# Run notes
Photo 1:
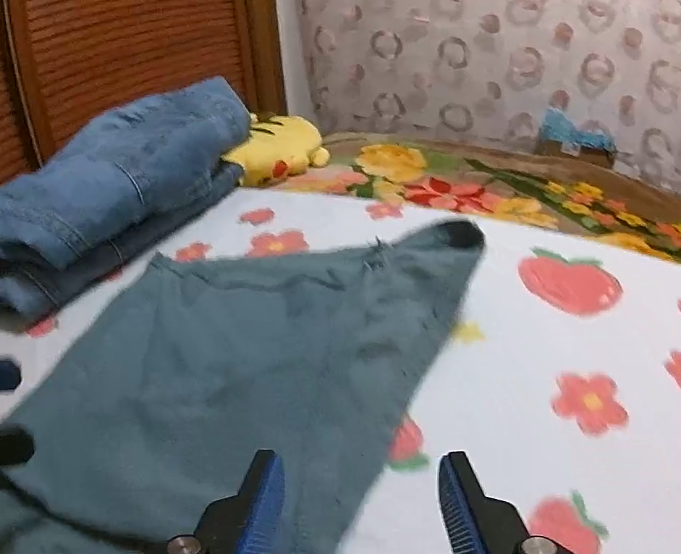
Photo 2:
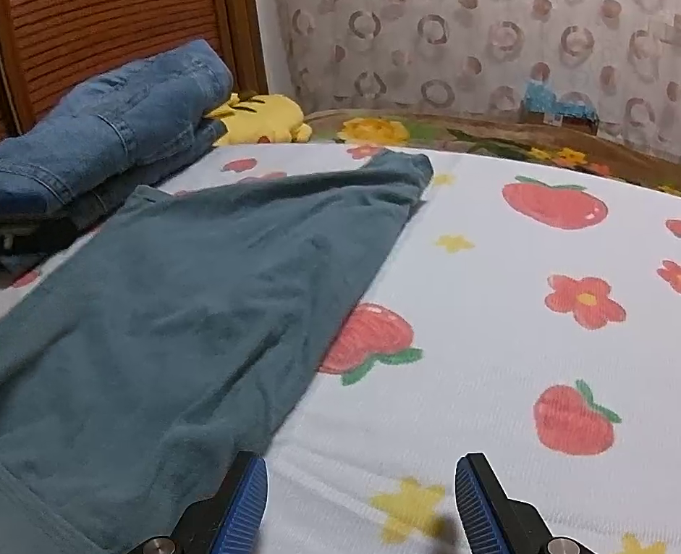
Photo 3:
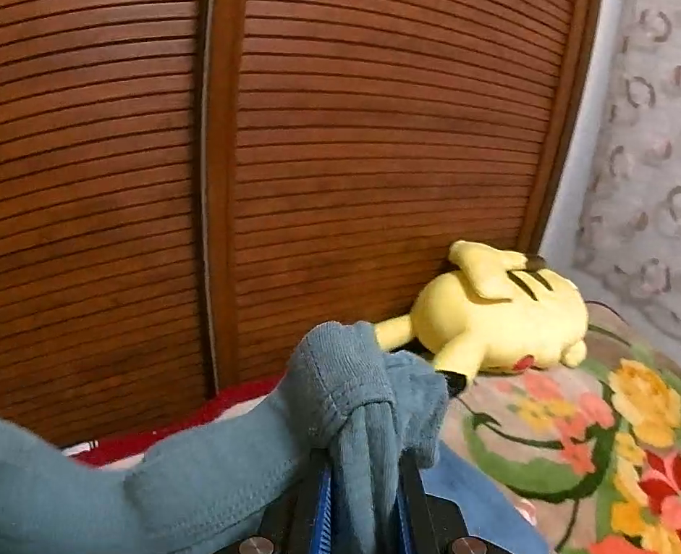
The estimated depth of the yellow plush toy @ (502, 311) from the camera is 710 mm.
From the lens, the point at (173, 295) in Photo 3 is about 658 mm away.
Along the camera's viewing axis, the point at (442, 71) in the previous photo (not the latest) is 1891 mm out.
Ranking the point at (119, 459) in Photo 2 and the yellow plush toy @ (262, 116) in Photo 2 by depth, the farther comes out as the yellow plush toy @ (262, 116) in Photo 2.
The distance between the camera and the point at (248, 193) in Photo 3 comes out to 612 mm.
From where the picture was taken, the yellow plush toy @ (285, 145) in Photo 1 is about 1146 mm away.
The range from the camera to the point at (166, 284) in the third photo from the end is 321 mm.
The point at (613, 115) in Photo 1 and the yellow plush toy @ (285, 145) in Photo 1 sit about 1398 mm from each other.
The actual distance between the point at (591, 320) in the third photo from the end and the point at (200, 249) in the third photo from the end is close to 310 mm.
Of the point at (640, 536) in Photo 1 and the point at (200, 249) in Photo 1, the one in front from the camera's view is the point at (640, 536) in Photo 1.
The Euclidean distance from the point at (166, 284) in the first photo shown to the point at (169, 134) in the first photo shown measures 180 mm.
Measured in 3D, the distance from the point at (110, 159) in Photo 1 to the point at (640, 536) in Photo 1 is 459 mm.
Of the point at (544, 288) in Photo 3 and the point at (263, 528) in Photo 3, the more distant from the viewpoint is the point at (544, 288) in Photo 3.
